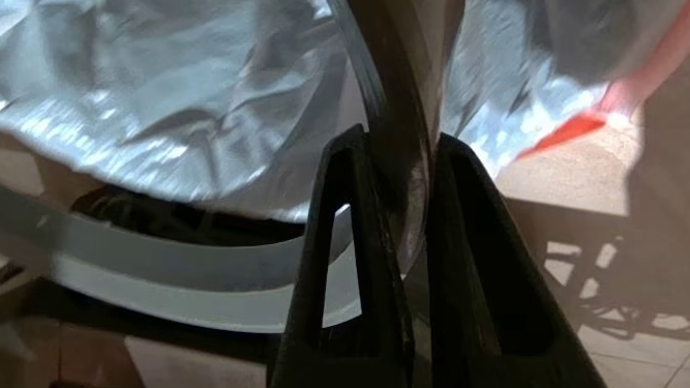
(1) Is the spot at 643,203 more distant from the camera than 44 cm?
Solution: Yes
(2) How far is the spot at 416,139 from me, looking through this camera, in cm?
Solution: 10.9 cm
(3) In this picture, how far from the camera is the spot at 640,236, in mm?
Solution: 594 mm
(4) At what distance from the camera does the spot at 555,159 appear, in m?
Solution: 0.555 m
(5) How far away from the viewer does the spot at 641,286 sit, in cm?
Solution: 63.7 cm
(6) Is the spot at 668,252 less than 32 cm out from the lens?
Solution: No
